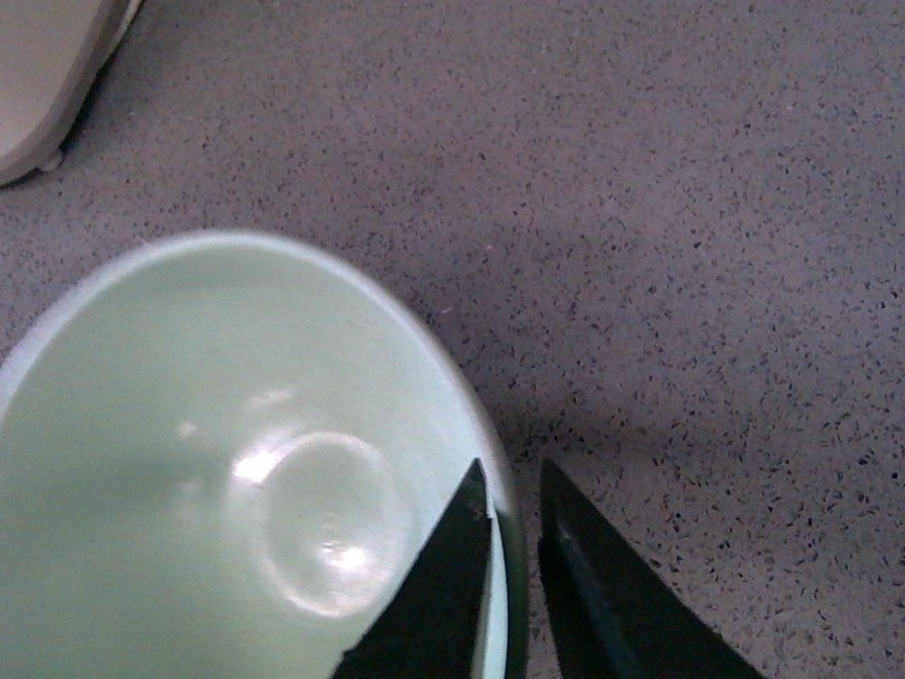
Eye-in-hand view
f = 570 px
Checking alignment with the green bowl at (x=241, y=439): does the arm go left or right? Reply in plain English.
I'd say left.
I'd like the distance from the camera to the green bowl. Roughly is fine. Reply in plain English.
About 16 centimetres.
